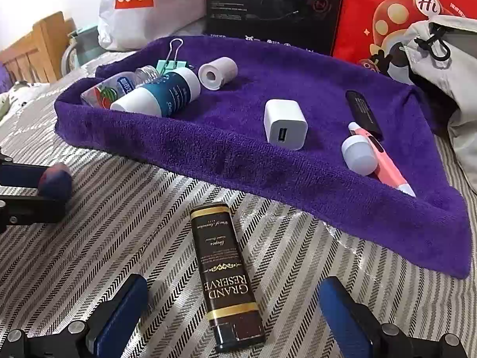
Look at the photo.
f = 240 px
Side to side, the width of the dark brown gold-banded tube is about 2.2 centimeters.
